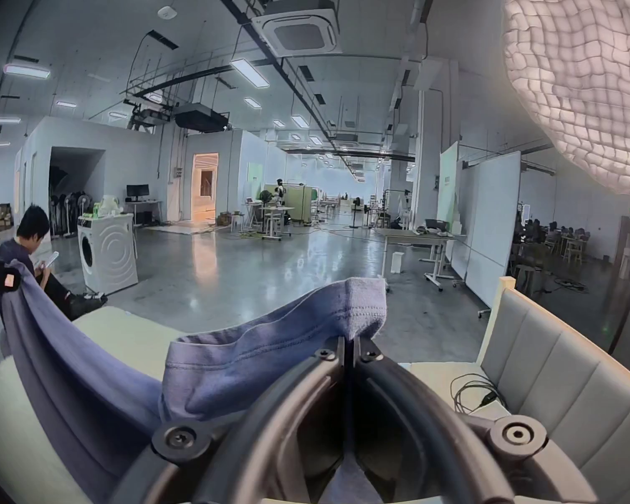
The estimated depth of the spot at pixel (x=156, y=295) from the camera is 91.7 in.
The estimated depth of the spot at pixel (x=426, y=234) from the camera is 113.2 in.
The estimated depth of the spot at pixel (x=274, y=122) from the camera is 284.2 in.
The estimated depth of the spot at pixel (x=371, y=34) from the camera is 143.0 in.
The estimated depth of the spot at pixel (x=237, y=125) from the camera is 274.1 in.
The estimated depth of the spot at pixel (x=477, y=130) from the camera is 188.3 in.
